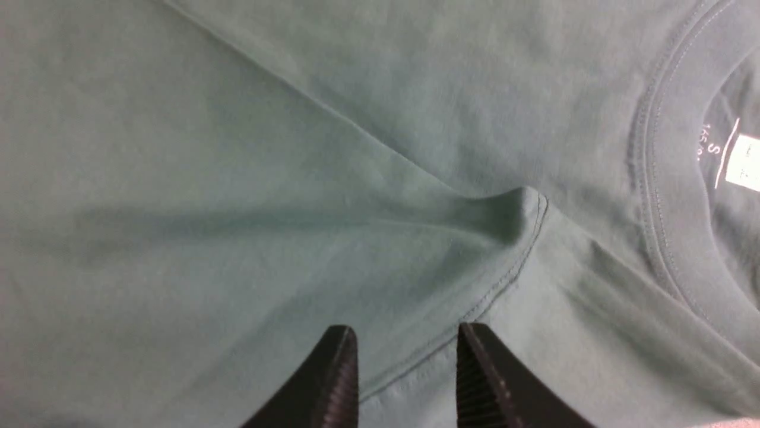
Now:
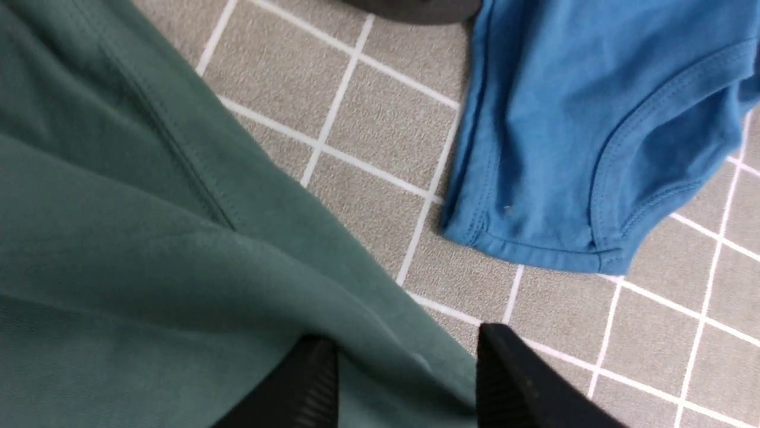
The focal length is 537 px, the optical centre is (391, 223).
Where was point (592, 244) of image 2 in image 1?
out of view
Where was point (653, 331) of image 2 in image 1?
out of view
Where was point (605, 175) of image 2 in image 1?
out of view
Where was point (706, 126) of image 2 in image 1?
out of view
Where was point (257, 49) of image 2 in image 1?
out of view
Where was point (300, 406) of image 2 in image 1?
on the gripper
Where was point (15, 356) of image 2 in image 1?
out of view
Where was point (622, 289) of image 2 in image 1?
out of view
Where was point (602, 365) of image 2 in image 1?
out of view
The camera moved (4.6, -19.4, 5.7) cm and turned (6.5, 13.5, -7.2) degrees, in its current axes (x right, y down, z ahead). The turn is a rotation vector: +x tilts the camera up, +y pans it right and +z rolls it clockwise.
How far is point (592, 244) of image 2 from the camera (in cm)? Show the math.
Same point in image 1: out of view, so can't triangulate
Estimated depth ≈ 23.7 cm
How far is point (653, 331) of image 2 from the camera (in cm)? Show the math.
Same point in image 1: out of view, so can't triangulate
Estimated depth ≈ 24.8 cm
